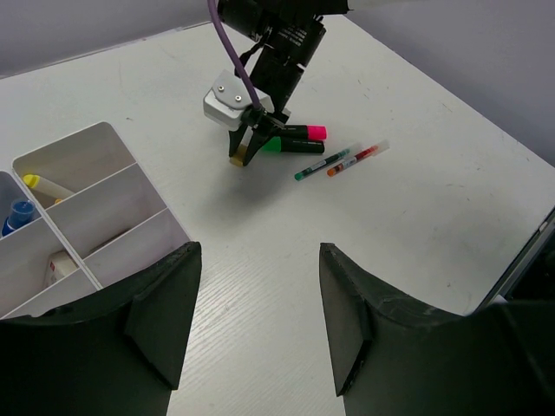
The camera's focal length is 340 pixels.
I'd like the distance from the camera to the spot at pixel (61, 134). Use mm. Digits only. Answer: 483
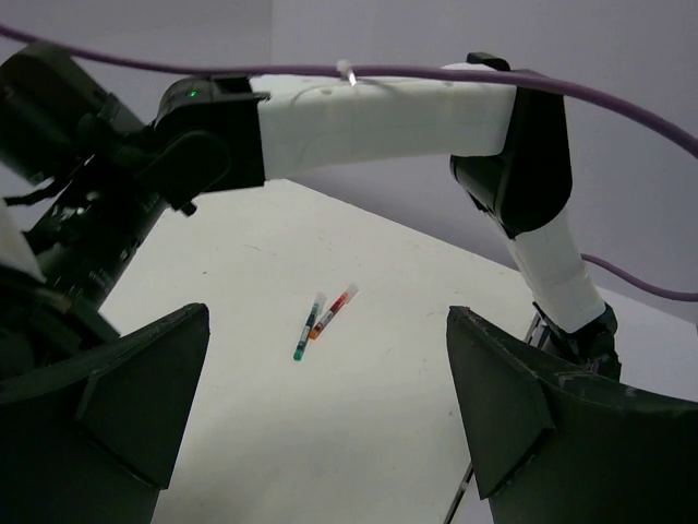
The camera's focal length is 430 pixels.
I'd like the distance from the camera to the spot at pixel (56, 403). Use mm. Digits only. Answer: 71
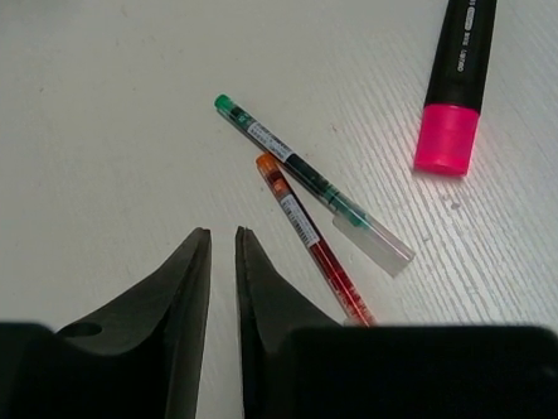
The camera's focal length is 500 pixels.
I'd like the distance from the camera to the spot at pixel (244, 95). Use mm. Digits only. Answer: 294
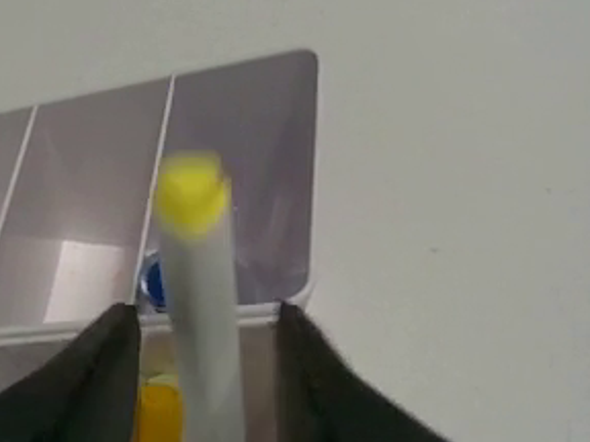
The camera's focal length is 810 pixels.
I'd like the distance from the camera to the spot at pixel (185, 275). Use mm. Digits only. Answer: 134
